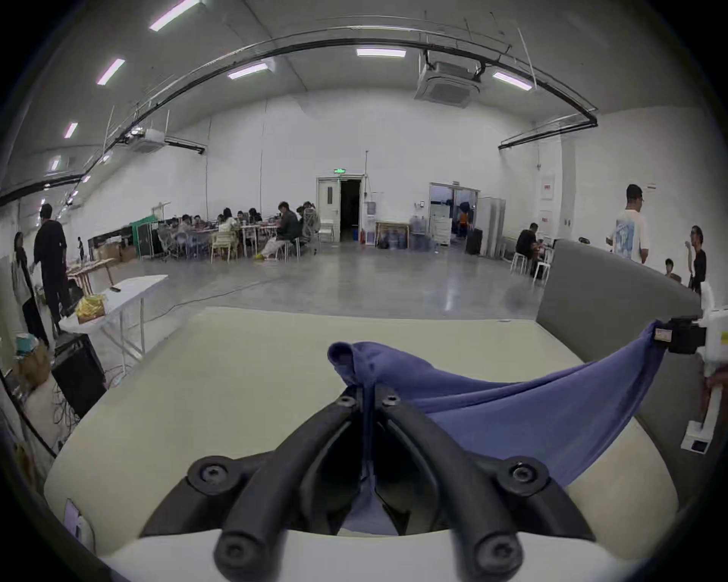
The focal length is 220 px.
1. What's the camera's distance to the spot at pixel (189, 282) in m?
3.09 meters
2. Depth to the spot at pixel (401, 167), please. [m]
5.79 meters
3. What depth does the camera see the spot at pixel (195, 282) at in m?
3.04 meters
4. Tell me how far into the scene the spot at pixel (459, 193) sits, measured from the camera. [m]
6.33 meters
